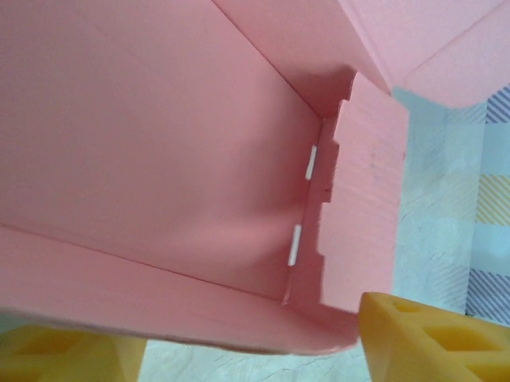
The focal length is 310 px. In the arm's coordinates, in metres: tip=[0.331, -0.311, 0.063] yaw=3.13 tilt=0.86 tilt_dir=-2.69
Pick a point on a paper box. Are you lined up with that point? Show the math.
Paper box: pixel (167, 210)
Spot straight below the gripper: (184, 279)
Error right in the picture ~ -0.003 m
Error up in the picture ~ 0.027 m
Picture right, in the arm's axes = (cos(yaw), sin(yaw)) = (cos(3.13), sin(3.13)) = (-1.000, 0.012)
Picture up, in the arm's axes = (-sin(yaw), cos(yaw)) = (-0.012, -1.000)
Move = error right * picture right + error up * picture up = -0.003 * (-1.000, 0.012) + 0.027 * (-0.012, -1.000) = (0.003, -0.027) m
New position = tip + move = (0.331, -0.311) + (0.003, -0.027) = (0.334, -0.338) m
Distance to move = sqrt(0.003**2 + (-0.027)**2) = 0.027 m
Lined up (within 0.02 m)? 0.027 >= 0.02, so no
